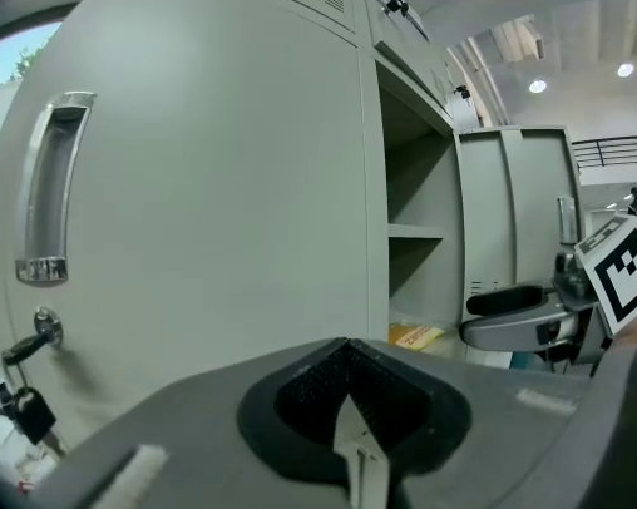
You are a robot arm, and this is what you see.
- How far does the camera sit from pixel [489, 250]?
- Roughly 27.5 centimeters.
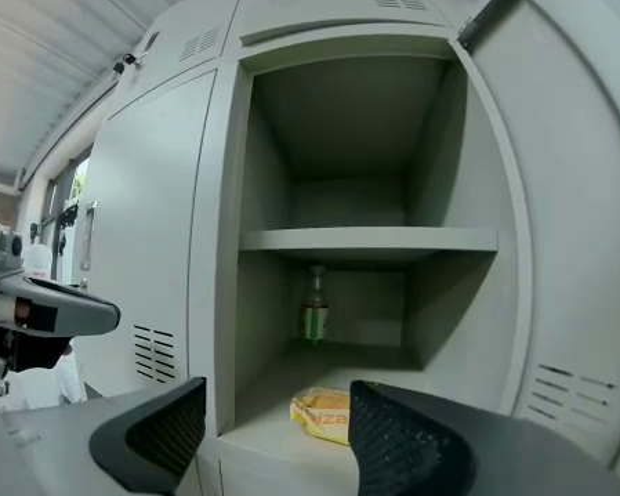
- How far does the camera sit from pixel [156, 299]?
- Roughly 17.0 centimeters.
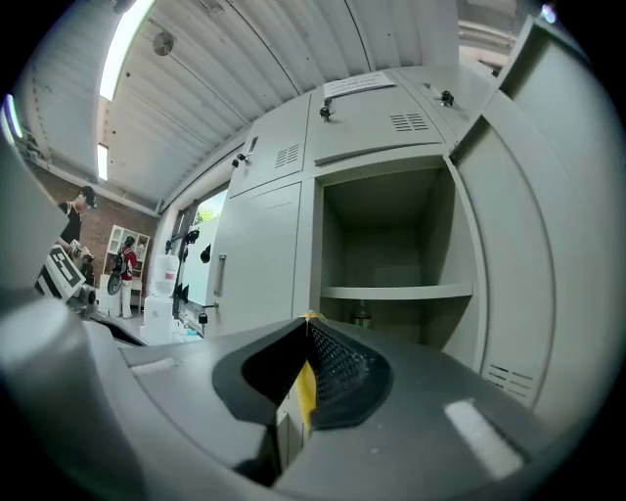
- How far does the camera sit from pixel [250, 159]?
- Roughly 41.6 centimeters.
